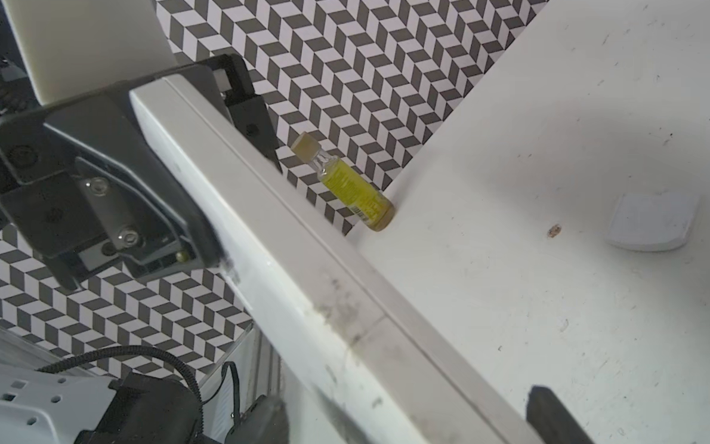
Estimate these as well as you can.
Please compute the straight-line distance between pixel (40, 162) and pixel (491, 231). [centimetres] About 30.4 cm
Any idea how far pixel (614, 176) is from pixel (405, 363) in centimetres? About 27.2 cm
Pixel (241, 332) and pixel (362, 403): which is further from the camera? Pixel (241, 332)
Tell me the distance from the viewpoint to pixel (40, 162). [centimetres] About 15.1 cm
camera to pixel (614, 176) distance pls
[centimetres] About 27.0 cm
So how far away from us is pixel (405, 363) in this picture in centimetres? About 7.2 cm
